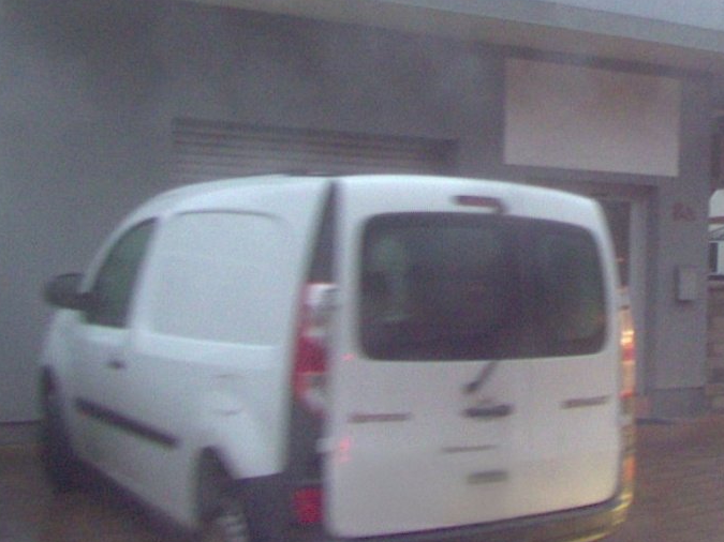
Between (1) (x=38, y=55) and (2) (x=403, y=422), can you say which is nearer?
(2) (x=403, y=422)

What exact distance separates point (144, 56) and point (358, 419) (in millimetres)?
5054

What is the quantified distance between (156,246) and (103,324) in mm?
785

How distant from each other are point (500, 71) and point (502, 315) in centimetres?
545

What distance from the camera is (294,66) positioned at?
859 cm

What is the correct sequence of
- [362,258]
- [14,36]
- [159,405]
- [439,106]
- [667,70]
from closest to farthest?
[362,258], [159,405], [14,36], [439,106], [667,70]

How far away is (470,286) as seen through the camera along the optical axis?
4.11m

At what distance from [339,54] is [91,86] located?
1910mm

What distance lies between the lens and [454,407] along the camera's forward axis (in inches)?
159

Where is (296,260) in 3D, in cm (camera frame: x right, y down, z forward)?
(-23, -4, 400)

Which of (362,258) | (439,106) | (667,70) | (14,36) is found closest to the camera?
(362,258)

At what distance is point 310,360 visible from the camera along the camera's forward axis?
3897 millimetres

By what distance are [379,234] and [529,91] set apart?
18.8 feet

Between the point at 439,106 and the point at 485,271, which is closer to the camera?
the point at 485,271

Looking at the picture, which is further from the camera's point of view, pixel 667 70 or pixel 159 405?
pixel 667 70

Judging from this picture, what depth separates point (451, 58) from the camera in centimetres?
909

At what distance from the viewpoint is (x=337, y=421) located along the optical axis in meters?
3.78

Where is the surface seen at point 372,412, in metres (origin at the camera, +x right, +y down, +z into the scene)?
(0.05, 0.50, 3.92)

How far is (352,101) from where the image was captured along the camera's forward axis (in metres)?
8.77

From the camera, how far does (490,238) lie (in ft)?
13.7

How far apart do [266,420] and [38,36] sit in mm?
4867

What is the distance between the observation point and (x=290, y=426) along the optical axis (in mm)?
3884

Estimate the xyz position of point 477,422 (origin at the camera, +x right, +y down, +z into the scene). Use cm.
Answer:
(45, 56, 406)
